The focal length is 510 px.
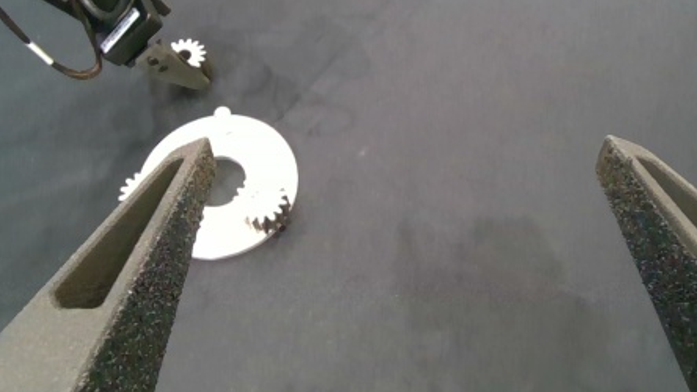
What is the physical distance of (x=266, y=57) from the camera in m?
0.514

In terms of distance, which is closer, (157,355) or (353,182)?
(157,355)

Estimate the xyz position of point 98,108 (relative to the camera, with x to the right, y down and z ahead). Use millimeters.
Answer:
(-241, -84, 491)

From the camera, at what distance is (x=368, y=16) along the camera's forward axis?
1.761 feet

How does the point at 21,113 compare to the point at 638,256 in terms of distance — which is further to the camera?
the point at 21,113

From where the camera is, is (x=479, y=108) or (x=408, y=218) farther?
(x=479, y=108)

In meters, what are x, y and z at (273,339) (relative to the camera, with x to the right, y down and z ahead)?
(-0.057, 0.109, 0.395)

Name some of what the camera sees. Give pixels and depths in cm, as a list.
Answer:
- gear [192,50]: 49.1 cm

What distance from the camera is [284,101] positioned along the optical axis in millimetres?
490

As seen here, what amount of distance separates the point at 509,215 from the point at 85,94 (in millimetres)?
417

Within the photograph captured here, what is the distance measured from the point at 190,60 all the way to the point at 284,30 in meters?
0.104

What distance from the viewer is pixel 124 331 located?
79 millimetres

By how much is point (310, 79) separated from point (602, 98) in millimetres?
286

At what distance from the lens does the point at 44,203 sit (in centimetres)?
44.9

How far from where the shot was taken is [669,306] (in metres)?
0.095

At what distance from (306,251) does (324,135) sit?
11.3 centimetres

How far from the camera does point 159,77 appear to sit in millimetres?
464

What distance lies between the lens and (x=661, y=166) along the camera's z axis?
0.106 meters
